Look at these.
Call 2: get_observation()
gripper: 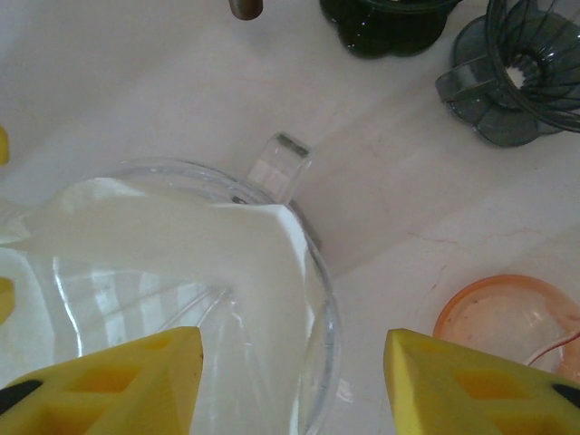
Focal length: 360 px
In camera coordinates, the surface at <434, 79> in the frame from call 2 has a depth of 0.25 meters.
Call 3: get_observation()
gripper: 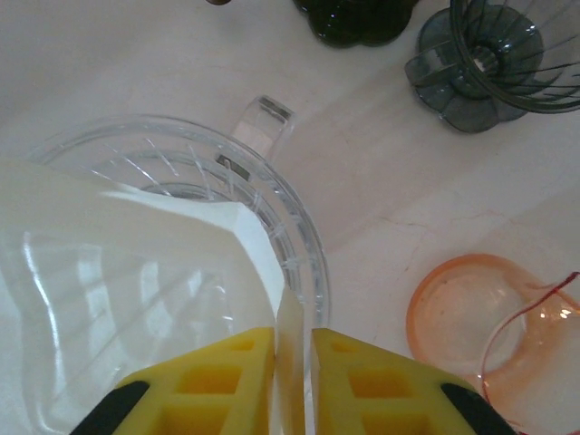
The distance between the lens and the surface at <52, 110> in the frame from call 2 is 0.28 meters.
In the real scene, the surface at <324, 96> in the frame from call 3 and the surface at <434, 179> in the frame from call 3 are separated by 0.10 meters, point to point.
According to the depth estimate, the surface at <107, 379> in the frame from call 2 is 0.07 meters from the camera.
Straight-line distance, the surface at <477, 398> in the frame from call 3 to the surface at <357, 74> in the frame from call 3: 0.25 meters.
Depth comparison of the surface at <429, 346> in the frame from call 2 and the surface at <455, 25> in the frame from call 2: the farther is the surface at <455, 25> in the frame from call 2.
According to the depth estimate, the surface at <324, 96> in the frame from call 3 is 0.27 meters from the camera.
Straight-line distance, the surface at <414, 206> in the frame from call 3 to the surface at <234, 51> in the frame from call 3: 0.18 meters.
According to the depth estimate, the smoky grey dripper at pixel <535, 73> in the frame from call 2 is 0.24 meters from the camera.
